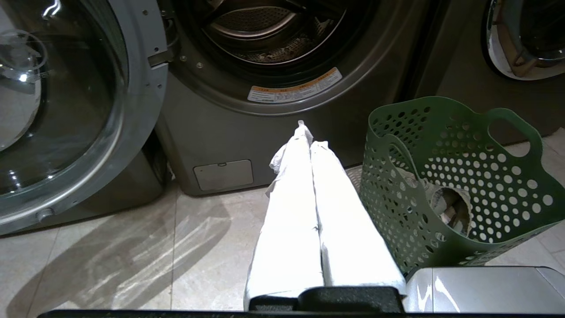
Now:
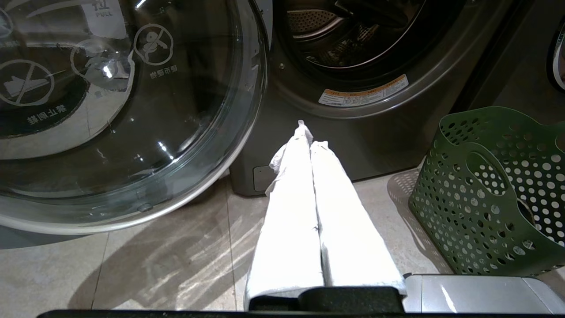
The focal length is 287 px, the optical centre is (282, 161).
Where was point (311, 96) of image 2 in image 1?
[238, 94]
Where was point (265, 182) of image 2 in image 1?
[210, 181]
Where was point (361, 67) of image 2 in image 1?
[294, 62]
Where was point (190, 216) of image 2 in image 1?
[138, 217]
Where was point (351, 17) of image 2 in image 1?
[303, 12]
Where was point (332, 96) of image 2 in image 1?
[261, 93]
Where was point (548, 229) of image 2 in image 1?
[488, 220]
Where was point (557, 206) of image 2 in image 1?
[493, 196]
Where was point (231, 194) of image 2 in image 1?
[181, 194]
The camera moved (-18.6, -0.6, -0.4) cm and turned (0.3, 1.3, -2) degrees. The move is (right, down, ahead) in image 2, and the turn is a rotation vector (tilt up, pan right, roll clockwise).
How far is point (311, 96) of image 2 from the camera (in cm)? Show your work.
Match in image 1: (238, 94)
Lens distortion: small
Corrected for the turn = (238, 94) rotated by (-0.3, -1.3, 2) degrees = (234, 94)
Shift in x = 234 − 311 = -77 px
Pixels from centre = 234 − 282 = -48 px
Depth = (focal length × move right − pixels from centre × move ahead) ÷ shift = (287 × (-18.6) − (-48) × (-0.4)) ÷ (-77) = (-5338.2 − 19.2) ÷ (-77) = -5357.4 ÷ (-77) = 69.6 cm
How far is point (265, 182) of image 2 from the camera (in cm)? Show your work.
Match in image 1: (210, 181)
Lens distortion: small
Corrected for the turn = (210, 181) rotated by (-0.3, -1.3, 2) degrees = (202, 180)
Shift in x = 202 − 265 = -63 px
Pixels from centre = 202 − 282 = -80 px
Depth = (focal length × move right − pixels from centre × move ahead) ÷ shift = (287 × (-18.6) − (-80) × (-0.4)) ÷ (-63) = (-5338.2 − 32) ÷ (-63) = -5370.2 ÷ (-63) = 85.2 cm
